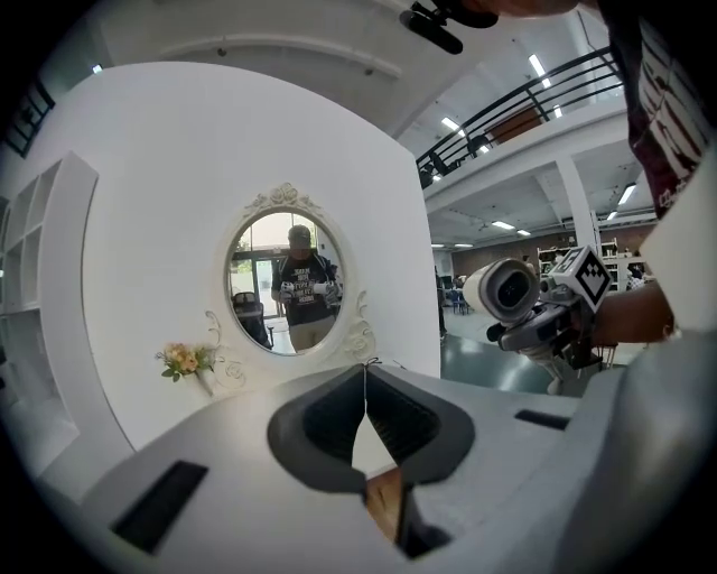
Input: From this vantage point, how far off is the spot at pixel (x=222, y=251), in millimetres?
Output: 484
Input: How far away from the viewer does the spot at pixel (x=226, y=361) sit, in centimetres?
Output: 48.0
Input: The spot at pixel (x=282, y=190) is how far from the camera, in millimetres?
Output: 566
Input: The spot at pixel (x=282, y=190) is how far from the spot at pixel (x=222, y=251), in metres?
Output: 0.318
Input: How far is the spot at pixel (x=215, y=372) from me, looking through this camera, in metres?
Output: 0.456
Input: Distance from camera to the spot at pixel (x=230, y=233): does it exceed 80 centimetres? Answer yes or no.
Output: no
